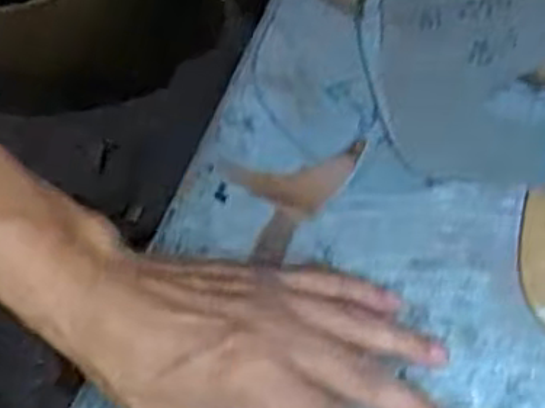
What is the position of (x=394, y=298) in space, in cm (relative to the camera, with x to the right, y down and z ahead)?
(5.7, 4.4, 40.9)

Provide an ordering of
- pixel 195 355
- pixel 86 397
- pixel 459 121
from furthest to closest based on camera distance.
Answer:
pixel 459 121, pixel 86 397, pixel 195 355

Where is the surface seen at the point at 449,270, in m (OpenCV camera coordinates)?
(0.085, 0.032, 0.419)

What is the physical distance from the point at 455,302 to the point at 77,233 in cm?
17.6

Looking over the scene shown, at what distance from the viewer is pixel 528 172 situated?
435 millimetres

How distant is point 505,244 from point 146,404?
0.19 metres

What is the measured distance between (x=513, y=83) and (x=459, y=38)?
36 millimetres

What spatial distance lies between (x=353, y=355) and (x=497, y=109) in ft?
0.51

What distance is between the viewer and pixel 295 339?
359mm

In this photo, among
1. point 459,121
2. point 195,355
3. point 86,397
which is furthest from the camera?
point 459,121

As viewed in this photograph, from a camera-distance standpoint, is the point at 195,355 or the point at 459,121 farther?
the point at 459,121

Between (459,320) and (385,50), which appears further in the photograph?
(385,50)

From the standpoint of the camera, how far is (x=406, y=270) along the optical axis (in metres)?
0.42

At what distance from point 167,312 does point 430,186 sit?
15.2cm

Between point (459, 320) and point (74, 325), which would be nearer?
point (74, 325)

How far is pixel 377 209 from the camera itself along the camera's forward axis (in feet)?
1.41

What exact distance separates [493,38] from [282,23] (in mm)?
110

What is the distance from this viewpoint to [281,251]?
422 mm

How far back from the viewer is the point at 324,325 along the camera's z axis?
1.232 feet

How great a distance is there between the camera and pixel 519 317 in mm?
411

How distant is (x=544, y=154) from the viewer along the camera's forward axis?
437mm

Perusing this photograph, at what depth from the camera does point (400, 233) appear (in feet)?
1.40

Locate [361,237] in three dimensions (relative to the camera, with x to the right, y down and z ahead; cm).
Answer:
(4.3, 1.6, 42.5)
